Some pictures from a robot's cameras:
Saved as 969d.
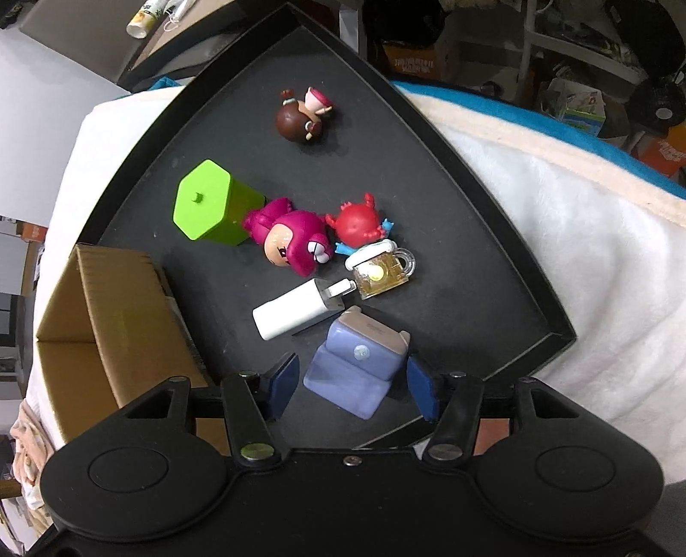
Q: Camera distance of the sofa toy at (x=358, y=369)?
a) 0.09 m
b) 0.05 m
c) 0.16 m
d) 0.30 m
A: c
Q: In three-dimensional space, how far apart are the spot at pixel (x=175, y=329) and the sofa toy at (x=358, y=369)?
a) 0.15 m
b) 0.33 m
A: a
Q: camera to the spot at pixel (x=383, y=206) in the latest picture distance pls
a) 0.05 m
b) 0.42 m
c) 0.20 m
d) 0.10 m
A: c
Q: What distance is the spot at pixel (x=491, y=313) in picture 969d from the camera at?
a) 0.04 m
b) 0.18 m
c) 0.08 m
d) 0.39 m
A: b
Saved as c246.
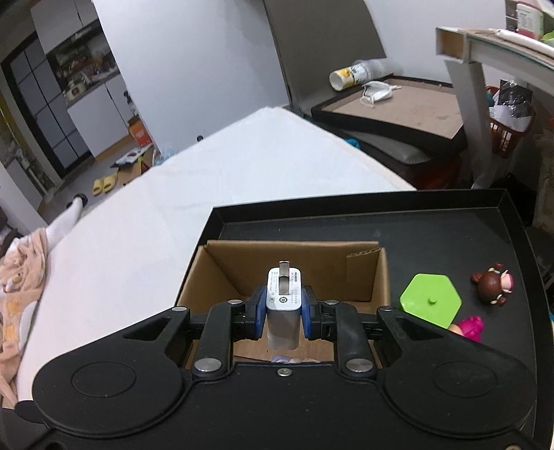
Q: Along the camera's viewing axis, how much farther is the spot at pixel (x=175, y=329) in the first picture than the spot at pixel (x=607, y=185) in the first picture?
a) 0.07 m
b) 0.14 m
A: a
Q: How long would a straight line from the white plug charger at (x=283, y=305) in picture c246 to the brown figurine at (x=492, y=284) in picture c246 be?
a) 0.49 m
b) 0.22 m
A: b
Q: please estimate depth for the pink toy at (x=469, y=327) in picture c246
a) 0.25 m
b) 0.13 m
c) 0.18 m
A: c
